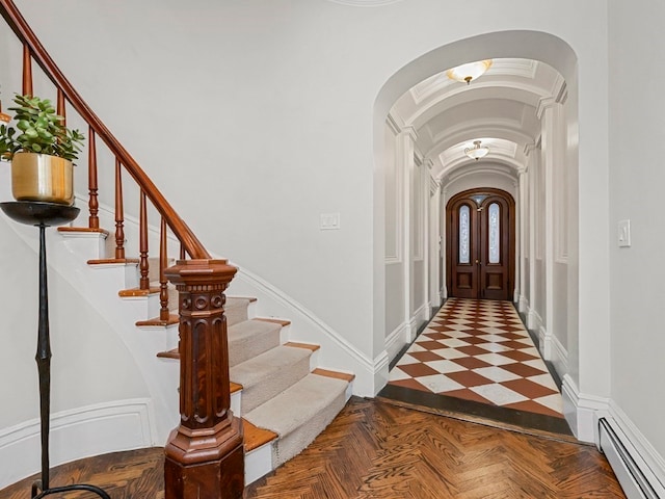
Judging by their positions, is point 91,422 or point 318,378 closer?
point 91,422

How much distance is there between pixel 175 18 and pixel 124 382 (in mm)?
2995

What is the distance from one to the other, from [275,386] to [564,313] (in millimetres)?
2320

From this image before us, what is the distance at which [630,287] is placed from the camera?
4.97 ft

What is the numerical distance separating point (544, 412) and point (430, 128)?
11.5 feet

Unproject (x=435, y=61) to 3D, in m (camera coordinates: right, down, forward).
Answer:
(0.72, -1.30, 2.33)

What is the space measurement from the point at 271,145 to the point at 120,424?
2.09 meters

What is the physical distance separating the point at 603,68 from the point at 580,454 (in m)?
2.00

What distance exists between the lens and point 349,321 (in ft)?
7.90

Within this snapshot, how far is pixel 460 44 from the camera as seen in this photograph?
216 cm

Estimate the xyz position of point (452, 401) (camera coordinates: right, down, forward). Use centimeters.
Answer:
(81, 103, 227)

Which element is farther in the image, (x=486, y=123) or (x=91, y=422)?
(x=486, y=123)

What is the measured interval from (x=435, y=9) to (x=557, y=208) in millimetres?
1978

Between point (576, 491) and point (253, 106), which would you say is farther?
point (253, 106)

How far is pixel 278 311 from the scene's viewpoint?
8.64ft

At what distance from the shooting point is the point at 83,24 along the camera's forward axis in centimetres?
277

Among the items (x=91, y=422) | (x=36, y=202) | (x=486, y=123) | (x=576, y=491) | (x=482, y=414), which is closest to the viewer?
(x=36, y=202)

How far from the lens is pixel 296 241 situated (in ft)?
8.50

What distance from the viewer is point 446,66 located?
2400 mm

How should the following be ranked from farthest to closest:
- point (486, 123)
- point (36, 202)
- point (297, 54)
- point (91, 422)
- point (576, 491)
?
point (486, 123), point (297, 54), point (91, 422), point (576, 491), point (36, 202)

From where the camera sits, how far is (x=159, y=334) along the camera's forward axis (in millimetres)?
1668

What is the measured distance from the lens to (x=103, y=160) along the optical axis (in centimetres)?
286

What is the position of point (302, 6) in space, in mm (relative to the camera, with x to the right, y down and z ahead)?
(-225, -1847, 2555)
